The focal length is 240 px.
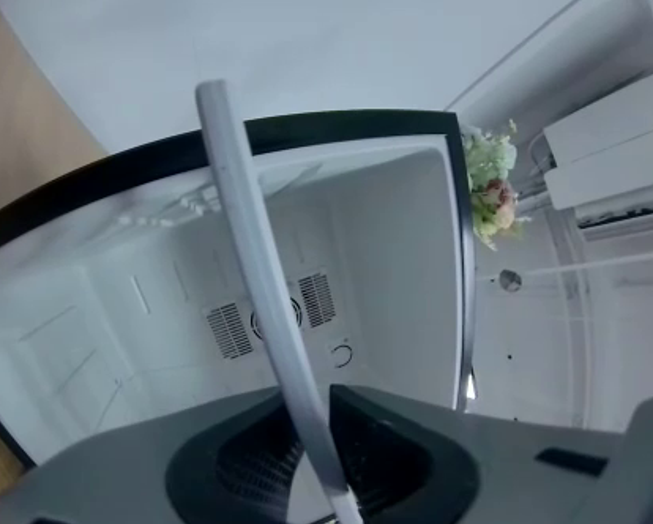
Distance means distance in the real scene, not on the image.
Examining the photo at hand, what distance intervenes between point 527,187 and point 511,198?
1656 mm

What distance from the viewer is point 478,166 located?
1.210 ft

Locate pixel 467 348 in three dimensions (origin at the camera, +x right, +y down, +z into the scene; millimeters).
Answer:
(133, 80, 197)

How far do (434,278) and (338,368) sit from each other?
0.827ft

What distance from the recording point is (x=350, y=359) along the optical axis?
15.22 inches

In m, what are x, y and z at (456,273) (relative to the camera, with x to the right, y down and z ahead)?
(0.110, 0.010, 0.188)

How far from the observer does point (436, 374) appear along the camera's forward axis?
0.795 ft

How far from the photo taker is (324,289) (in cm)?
34.6

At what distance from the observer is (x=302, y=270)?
1.084 feet

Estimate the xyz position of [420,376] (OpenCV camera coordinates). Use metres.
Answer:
(0.117, 0.141, 0.267)

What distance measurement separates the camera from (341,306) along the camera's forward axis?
36.0cm

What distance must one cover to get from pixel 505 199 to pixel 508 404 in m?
3.920

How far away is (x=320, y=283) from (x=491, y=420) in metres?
0.290

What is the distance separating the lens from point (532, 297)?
2.159 meters

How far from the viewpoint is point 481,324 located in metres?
2.902

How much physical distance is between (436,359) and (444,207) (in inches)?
6.46

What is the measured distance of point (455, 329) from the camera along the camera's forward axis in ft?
0.672
